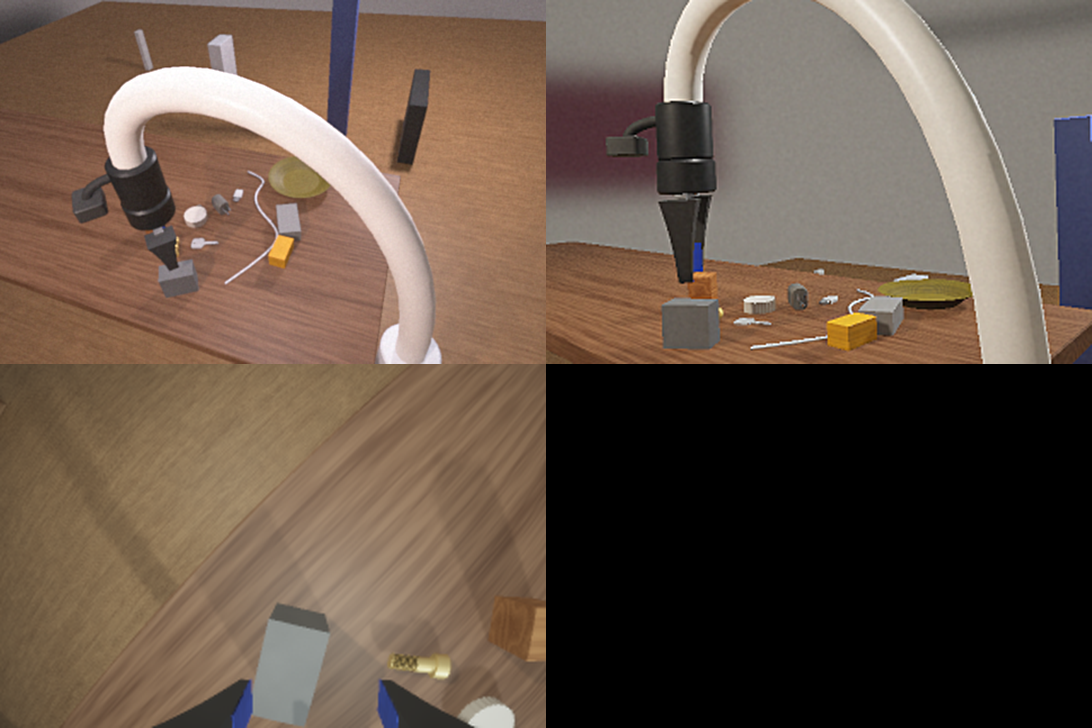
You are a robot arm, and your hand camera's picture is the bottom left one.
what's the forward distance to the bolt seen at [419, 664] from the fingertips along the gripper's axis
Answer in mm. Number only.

69

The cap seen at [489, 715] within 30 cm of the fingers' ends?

yes

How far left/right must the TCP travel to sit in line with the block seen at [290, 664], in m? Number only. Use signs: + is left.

0.014

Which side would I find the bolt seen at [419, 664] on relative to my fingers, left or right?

right

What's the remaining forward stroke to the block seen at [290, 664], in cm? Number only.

2.8

